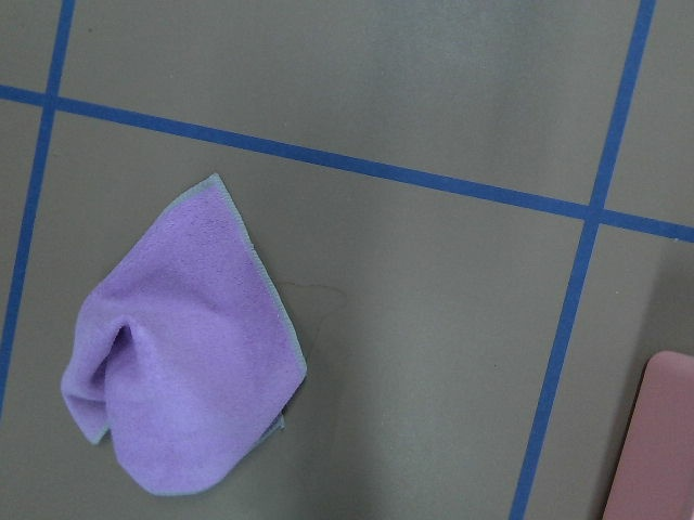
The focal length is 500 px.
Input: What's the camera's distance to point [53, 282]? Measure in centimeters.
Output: 38.0 cm
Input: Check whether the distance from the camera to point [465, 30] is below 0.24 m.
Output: no
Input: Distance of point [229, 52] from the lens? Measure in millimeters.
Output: 358 mm
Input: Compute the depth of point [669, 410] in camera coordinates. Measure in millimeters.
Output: 304 mm
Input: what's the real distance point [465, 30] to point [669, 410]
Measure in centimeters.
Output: 27.7 cm
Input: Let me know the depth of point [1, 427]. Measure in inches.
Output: 15.3 in
